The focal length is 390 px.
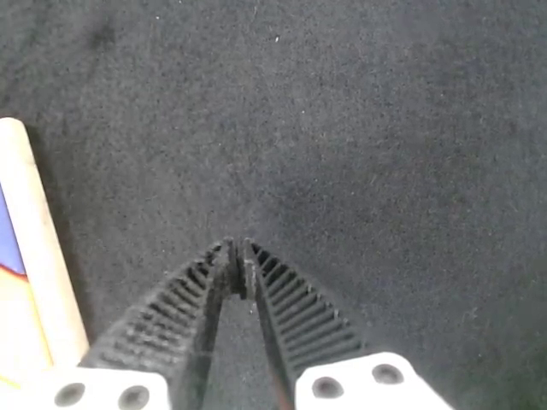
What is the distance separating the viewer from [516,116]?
0.148 m

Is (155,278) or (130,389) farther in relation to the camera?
(155,278)

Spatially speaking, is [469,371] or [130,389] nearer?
[130,389]

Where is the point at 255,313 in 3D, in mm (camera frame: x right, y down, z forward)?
(-5, 44, 150)

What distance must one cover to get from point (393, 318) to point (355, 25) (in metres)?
0.113

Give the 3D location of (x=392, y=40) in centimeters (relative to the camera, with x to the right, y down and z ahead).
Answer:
(4.7, -6.0, 14.9)

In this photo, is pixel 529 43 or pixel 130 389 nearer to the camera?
pixel 130 389

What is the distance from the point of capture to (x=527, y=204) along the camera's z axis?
0.147 metres

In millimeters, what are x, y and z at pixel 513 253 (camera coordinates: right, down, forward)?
(92, 21, 147)

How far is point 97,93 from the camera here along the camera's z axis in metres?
0.151

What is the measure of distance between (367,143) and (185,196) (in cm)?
7.3

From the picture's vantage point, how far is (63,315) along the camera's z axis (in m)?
0.144

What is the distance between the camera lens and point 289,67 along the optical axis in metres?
0.150

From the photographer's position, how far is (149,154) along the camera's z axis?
15.1 centimetres

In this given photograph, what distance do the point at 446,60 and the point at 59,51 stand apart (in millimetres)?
149

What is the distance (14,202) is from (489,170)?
0.178 m

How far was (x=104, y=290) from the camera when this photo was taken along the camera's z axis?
0.494 ft

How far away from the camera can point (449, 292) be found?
0.484 ft

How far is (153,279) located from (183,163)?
0.152 feet

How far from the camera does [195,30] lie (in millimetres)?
151

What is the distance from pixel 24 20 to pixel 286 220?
12.9cm
